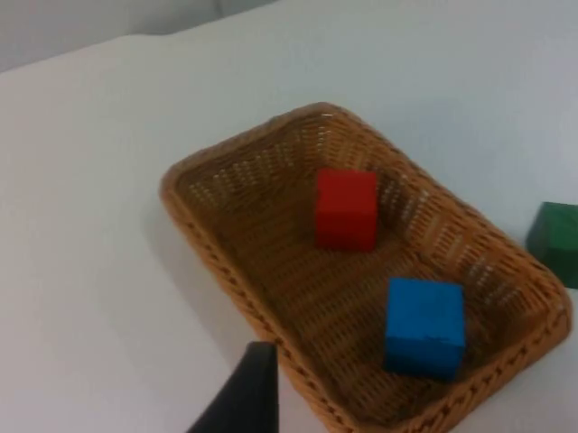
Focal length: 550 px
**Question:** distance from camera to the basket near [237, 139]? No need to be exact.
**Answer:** approx. 0.50 meters

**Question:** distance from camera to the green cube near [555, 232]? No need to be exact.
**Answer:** approx. 0.44 meters

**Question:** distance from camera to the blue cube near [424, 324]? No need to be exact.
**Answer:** approx. 0.37 meters

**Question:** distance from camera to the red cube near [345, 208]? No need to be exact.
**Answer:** approx. 0.44 meters

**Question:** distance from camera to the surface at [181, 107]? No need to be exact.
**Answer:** approx. 0.62 meters

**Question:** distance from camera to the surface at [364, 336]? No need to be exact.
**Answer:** approx. 0.43 meters

